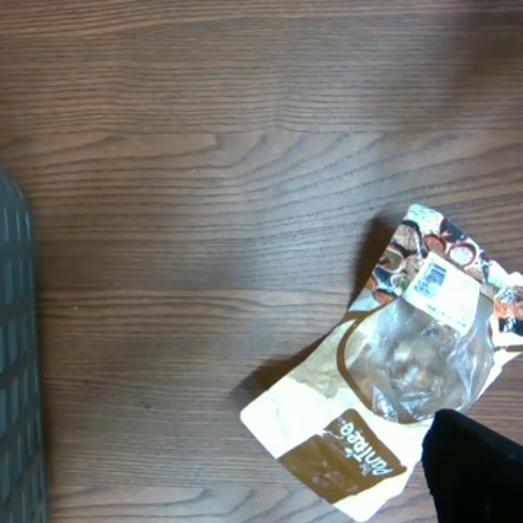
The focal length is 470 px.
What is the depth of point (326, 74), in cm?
36.4
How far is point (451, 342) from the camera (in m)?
0.329
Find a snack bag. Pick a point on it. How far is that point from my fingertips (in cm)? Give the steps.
Where the fingertips would meet: pixel (191, 429), depth ≈ 9.5 cm
Snack bag: pixel (445, 317), depth ≈ 32.4 cm
Forward = object depth - fingertip depth = 32.4 - 9.5 = 22.9 cm
Right of the fingertips ≈ 17.3 cm
Down from the fingertips ≈ 0.4 cm
Total distance = sqrt(forward^2 + right^2 + down^2) = sqrt(22.9^2 + 17.3^2 + 0.4^2) = 28.7 cm
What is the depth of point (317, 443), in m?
0.332
